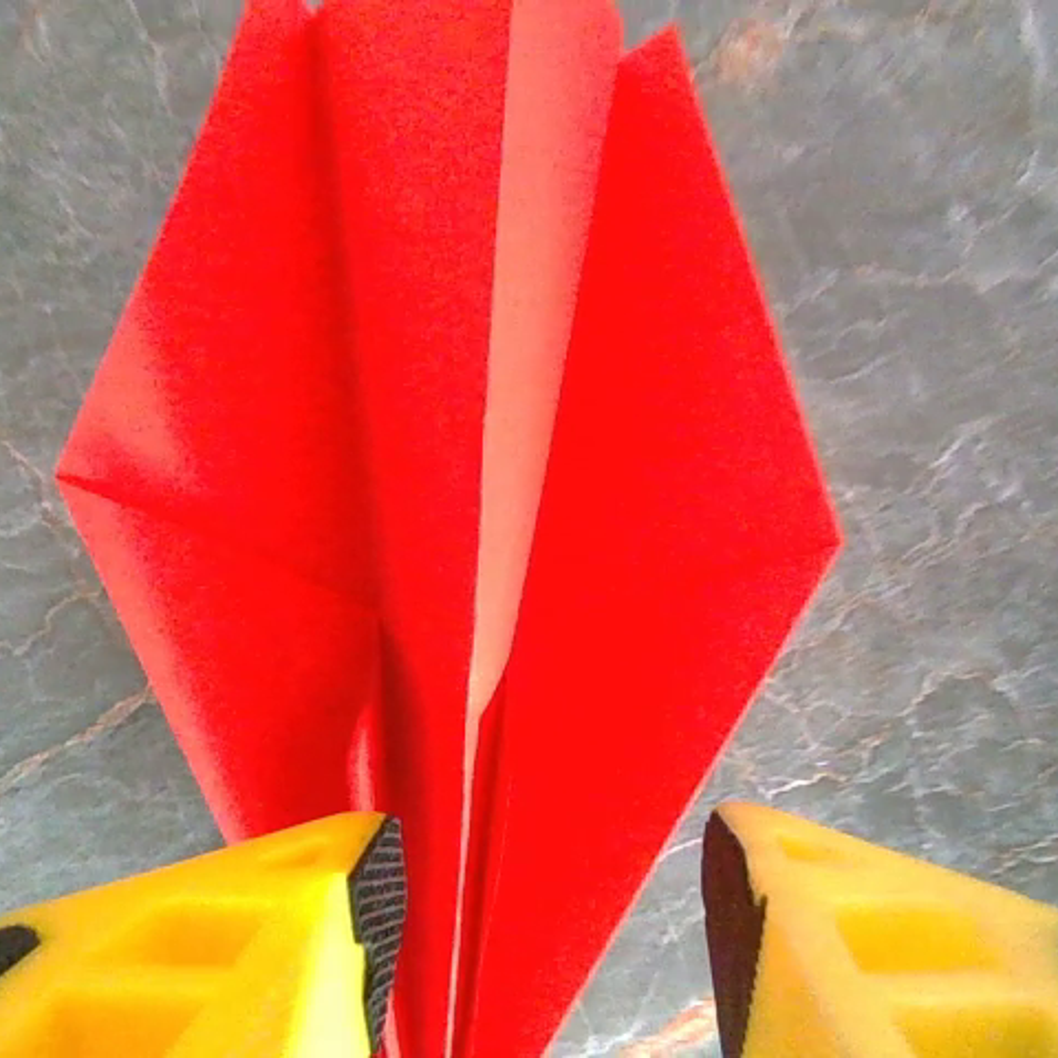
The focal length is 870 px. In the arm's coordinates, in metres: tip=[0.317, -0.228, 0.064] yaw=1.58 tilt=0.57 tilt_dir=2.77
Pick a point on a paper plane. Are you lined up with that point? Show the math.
Paper plane: pixel (492, 508)
Spot straight below the gripper: (482, 783)
Offset right in the picture ≈ 0.001 m
Offset up in the picture ≈ 0.041 m
Picture right, in the arm's axes = (cos(yaw), sin(yaw)) = (cos(1.58), sin(1.58)) = (-0.009, 1.000)
Picture up, in the arm's axes = (-sin(yaw), cos(yaw)) = (-1.000, -0.009)
Move = offset right × picture right + offset up × picture up = 0.001 × (-0.009, 1.000) + 0.041 × (-1.000, -0.009) = (-0.041, 0.001) m
Target = tip + move = (0.317, -0.228) + (-0.041, 0.001) = (0.276, -0.227) m
Length of the move = √((-0.041)² + 0.001²) = 0.041 m
Lined up (within 0.02 m)? 0.041 ≥ 0.02, so no
